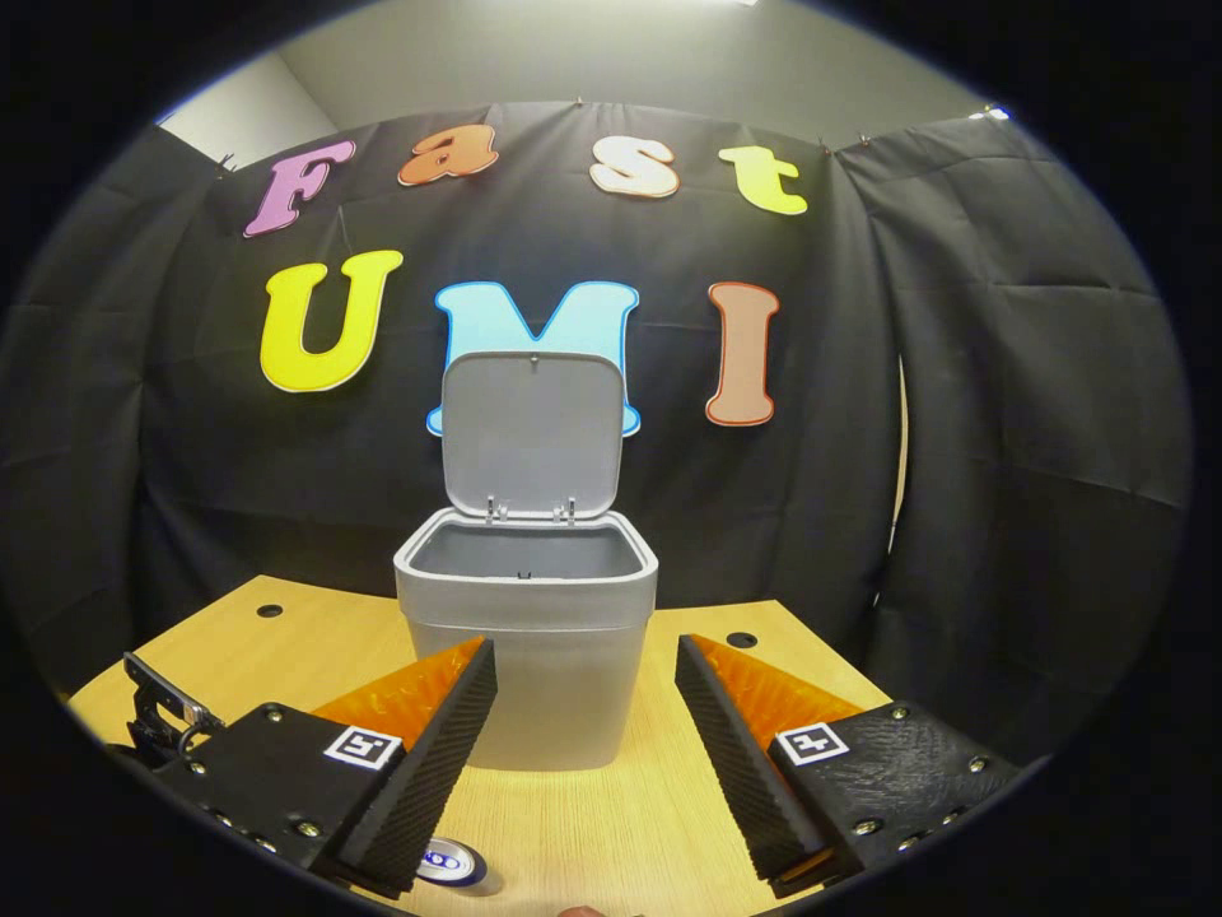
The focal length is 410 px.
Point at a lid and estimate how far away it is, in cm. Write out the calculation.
Pixel: (532, 418)
Endpoints: (443, 434), (620, 434)
Size in the image = 620 - 443 = 177 px
Real size: about 18.9 cm
Depth = focal length * real size / size in the image = 410 * 18.9 / 177 = 43.8 cm
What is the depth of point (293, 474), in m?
0.629
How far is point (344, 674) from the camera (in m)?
0.422
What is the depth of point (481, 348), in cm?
60.2
